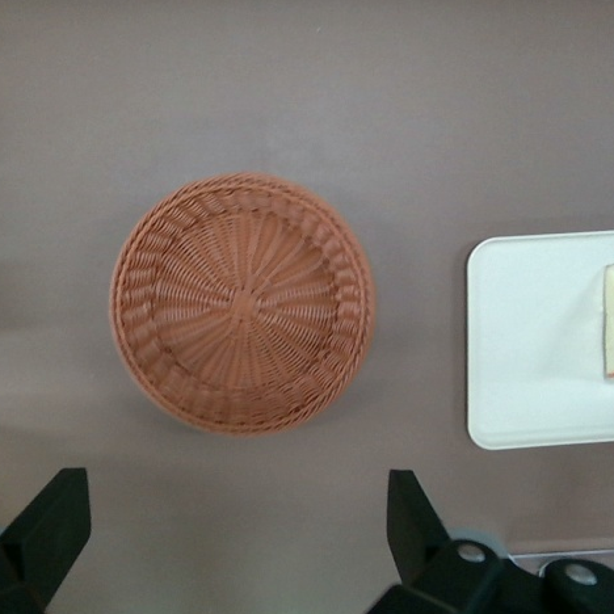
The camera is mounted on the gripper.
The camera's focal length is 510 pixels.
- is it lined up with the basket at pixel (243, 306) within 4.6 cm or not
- yes
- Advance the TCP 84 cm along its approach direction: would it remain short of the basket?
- no
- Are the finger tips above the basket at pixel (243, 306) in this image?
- no
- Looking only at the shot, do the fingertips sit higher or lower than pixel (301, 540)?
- higher
